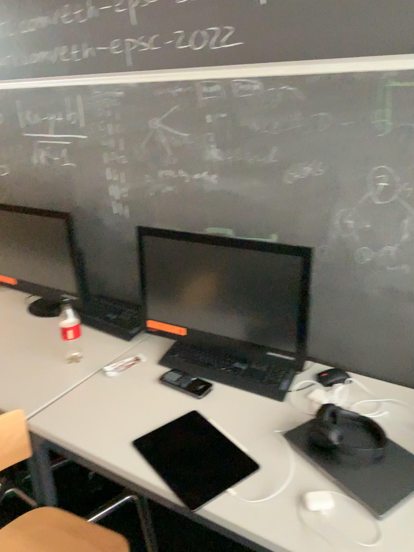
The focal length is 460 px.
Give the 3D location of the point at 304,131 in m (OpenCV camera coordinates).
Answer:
(0.29, -0.41, 1.35)

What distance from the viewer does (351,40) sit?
1315 mm

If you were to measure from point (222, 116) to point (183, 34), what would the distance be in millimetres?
365

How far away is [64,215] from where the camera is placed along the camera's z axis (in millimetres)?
1801

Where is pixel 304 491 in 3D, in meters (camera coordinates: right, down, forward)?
(0.22, 0.50, 1.04)

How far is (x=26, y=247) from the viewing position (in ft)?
6.16

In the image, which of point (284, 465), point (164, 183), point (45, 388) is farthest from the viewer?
point (164, 183)

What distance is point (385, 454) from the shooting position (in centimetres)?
113

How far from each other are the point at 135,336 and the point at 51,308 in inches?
17.0

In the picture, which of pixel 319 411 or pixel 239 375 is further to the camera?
pixel 239 375

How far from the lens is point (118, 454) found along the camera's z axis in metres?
1.17

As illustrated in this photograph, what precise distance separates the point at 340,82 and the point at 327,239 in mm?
452

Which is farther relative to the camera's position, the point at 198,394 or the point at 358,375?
the point at 358,375

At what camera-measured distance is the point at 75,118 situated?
1.82m

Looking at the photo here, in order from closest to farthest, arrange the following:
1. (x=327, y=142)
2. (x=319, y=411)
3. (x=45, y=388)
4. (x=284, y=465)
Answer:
(x=284, y=465) → (x=319, y=411) → (x=327, y=142) → (x=45, y=388)

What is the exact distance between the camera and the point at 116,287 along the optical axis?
6.56ft

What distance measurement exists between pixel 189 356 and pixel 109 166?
0.81m

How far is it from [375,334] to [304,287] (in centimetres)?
30

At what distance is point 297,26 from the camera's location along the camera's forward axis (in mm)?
1382

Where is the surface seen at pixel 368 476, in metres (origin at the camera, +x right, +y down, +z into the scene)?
(0.38, 0.48, 1.06)

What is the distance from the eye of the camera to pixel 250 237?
1533 mm

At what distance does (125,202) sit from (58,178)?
383 millimetres

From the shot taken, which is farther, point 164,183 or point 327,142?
point 164,183
